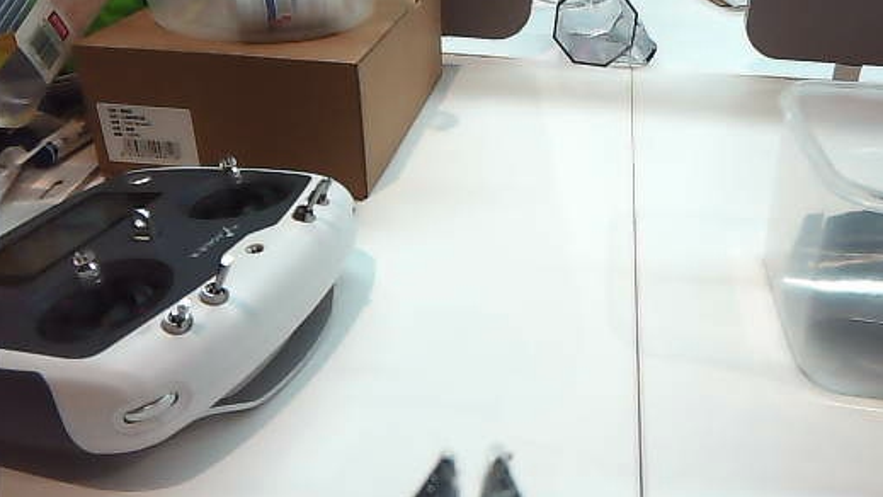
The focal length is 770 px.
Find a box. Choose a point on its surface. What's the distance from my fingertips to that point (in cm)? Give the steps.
Where the fingertips would meet: at (474, 488), depth: about 9.5 cm
Box: at (329, 104), depth: about 44.7 cm
Ahead = object depth - fingertip depth = 44.7 - 9.5 = 35.2 cm
Right of the fingertips: about -11.9 cm
Down from the fingertips: about -8.1 cm
Total distance = sqrt(ahead^2 + right^2 + down^2) = sqrt(35.2^2 + (-11.9)^2 + (-8.1)^2) = 38.0 cm
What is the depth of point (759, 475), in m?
0.304
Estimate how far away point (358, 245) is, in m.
0.433
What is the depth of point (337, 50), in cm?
45.3
